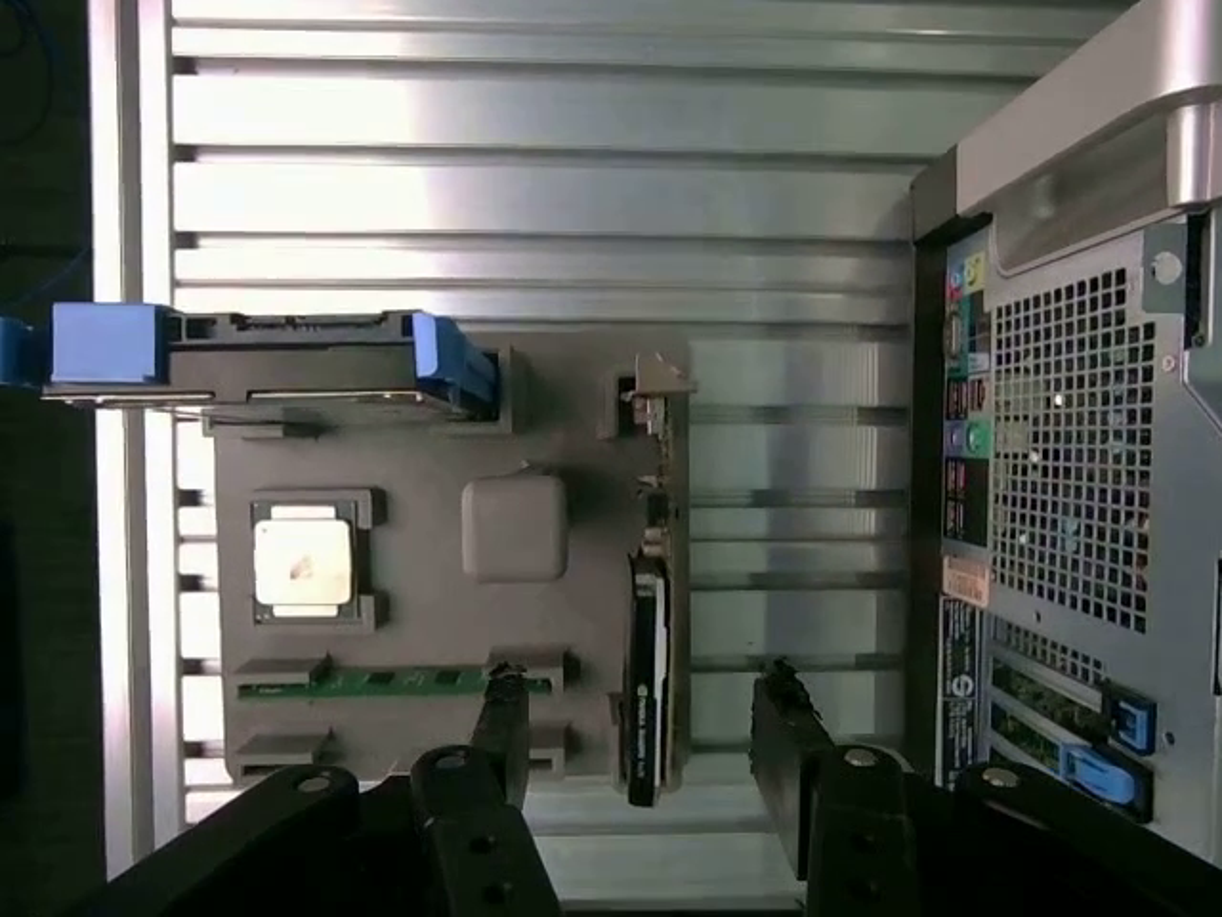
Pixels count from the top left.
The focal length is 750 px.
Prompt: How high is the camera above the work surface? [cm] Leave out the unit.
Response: 36

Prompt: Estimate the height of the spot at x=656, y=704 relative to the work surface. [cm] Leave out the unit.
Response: 8

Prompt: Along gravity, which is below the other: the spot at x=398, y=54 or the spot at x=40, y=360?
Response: spot at x=398, y=54

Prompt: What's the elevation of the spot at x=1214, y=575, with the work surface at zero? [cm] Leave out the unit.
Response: 16

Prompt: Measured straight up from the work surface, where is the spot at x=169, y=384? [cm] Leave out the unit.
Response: 15

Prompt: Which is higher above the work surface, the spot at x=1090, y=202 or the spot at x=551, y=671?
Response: spot at x=1090, y=202

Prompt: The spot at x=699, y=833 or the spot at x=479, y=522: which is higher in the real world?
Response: spot at x=479, y=522

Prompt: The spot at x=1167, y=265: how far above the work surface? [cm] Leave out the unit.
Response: 15

